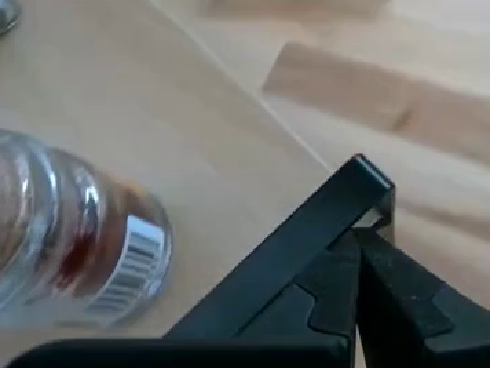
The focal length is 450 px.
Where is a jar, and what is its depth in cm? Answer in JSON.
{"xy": [15, 240], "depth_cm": 16.6}
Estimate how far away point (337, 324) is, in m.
0.061
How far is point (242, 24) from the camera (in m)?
0.336
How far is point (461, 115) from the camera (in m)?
0.286
